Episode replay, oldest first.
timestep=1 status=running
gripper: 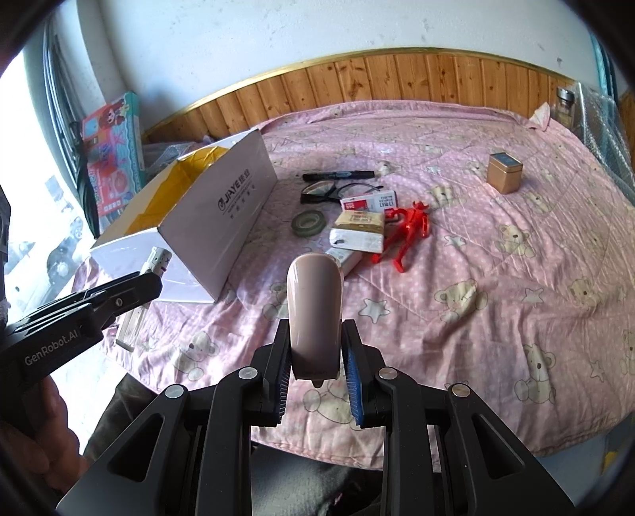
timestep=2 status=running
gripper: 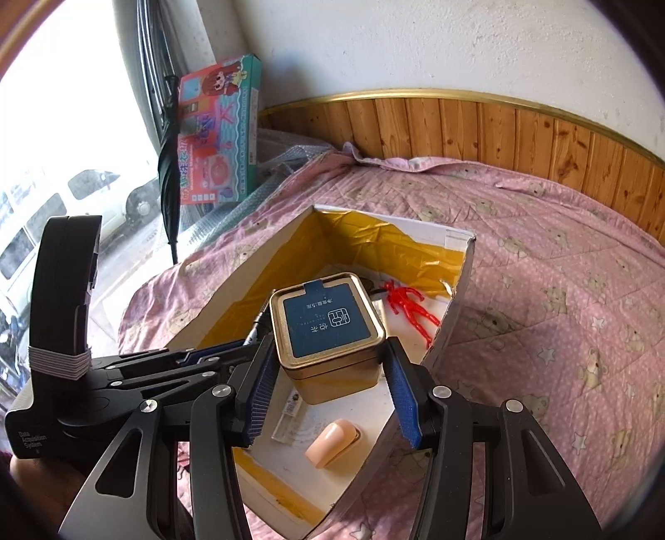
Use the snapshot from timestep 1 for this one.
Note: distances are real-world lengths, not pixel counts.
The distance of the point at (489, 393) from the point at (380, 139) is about 21.7 inches.
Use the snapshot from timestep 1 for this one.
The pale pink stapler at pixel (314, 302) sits 3.8 inches from the camera.
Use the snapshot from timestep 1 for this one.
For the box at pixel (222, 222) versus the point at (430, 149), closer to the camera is the box at pixel (222, 222).
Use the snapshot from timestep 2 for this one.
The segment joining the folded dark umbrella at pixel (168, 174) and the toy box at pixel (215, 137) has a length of 7.3 inches.
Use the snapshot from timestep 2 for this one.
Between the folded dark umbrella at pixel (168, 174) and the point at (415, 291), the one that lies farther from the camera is the folded dark umbrella at pixel (168, 174).
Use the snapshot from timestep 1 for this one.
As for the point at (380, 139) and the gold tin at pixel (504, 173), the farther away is the point at (380, 139).
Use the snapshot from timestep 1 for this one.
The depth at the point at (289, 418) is 6.7 inches.
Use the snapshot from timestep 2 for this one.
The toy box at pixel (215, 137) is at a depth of 25.2 inches.
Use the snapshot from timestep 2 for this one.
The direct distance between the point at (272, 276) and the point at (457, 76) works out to 22.2 inches.
